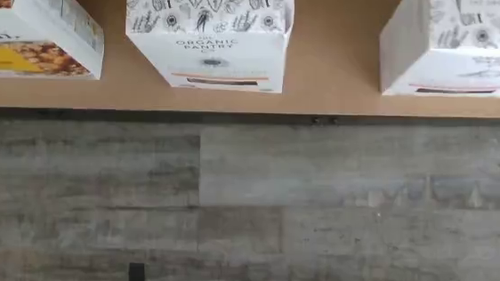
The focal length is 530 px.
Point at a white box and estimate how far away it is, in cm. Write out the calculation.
Position in the image: (210, 19)
Edges: (126, 21), (292, 23)
Size in pixels = √((292 - 126)² + (23 - 21)²) = 166 px
Actual size ≈ 12.2 cm
Depth = focal length · actual size / size in pixels = 530 · 12.2 / 166 = 39.0 cm
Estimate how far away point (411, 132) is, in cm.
61.7
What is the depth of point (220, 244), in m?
0.621
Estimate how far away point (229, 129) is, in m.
0.639
